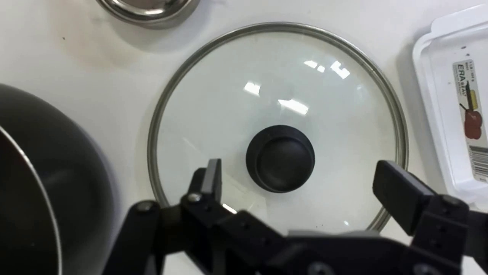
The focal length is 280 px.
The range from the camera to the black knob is 23.8 cm.
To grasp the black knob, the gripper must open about 6.0 cm.
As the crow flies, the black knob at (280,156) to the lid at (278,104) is 6.5 cm.
